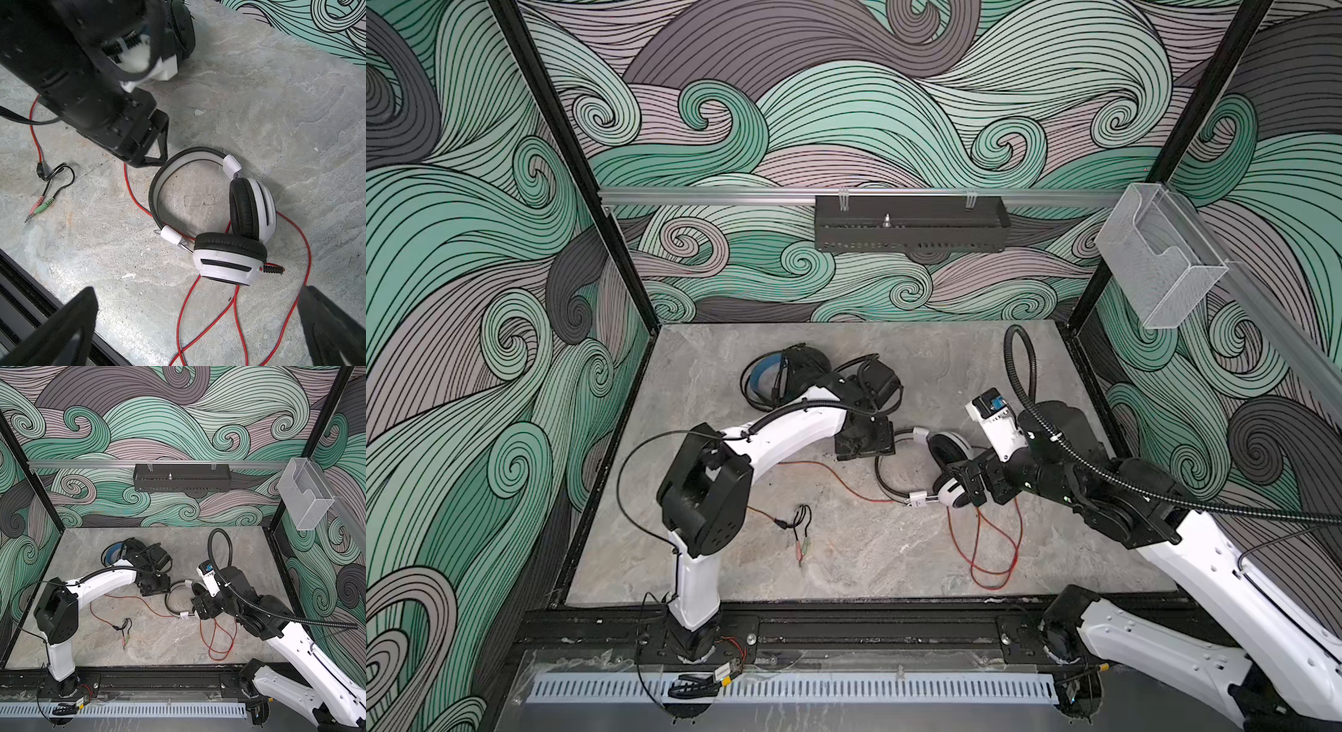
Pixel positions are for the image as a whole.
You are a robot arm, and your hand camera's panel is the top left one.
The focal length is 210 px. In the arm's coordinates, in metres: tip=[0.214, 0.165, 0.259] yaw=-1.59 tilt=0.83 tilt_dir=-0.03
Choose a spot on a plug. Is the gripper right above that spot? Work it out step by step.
Plug: pixel (40, 204)
Spot straight below the gripper: (192, 274)
Gap right in the image ≈ -0.273 m
Gap up in the image ≈ 0.108 m
Image right, in the arm's axes = (cos(yaw), sin(yaw)) = (cos(-1.59), sin(-1.59)) = (-0.019, -1.000)
Image up, in the arm's axes = (-sin(yaw), cos(yaw)) = (1.000, -0.019)
Move = gap right × image right + gap up × image up = -0.273 × (-0.019, -1.000) + 0.108 × (1.000, -0.019) = (0.113, 0.271) m
Target = tip + move = (0.214, 0.165) + (0.113, 0.271) = (0.327, 0.436) m
Length of the move = √(0.113² + 0.271²) = 0.294 m
Lined up (within 0.02 m)? 0.294 ≥ 0.02, so no
